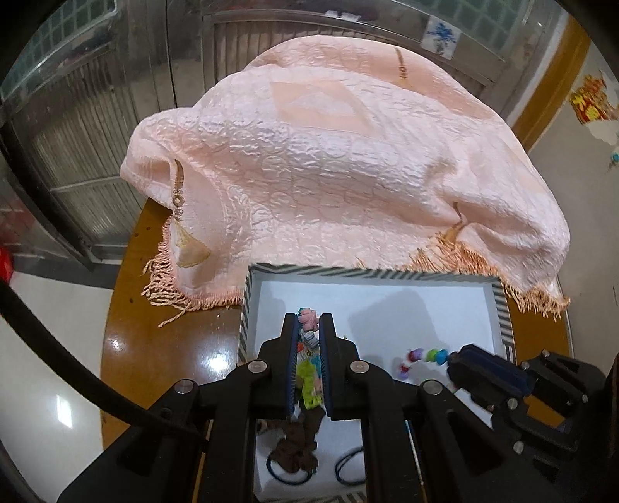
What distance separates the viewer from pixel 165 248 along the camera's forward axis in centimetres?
23.7

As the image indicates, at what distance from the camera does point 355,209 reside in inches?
10.57

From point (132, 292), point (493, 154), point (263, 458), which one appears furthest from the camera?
point (493, 154)

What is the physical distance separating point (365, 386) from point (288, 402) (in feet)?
0.083

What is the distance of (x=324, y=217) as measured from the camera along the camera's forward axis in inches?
10.86

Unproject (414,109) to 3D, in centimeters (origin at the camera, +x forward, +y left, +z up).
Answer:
(26.6, -14.9, 21.5)

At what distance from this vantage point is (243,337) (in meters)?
0.181

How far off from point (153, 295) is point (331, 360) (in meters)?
0.219

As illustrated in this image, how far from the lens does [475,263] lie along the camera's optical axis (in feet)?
0.971

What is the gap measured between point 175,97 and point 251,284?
481 millimetres

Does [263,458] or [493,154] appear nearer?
[263,458]

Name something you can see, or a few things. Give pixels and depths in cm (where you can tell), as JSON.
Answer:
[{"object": "pink fringed cloth", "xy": [348, 163], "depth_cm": 20.1}, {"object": "brown scrunchie", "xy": [298, 445], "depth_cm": 15.0}, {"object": "pastel charm bracelet", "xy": [308, 373]}, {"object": "round brown table", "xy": [155, 348], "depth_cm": 19.1}]

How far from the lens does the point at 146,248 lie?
0.779 ft

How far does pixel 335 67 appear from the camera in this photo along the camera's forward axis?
0.980 ft

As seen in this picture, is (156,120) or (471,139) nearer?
(156,120)

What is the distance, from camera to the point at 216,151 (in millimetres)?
196

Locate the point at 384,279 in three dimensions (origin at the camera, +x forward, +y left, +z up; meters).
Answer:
(0.243, -0.079, -0.021)

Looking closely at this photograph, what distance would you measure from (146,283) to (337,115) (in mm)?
269
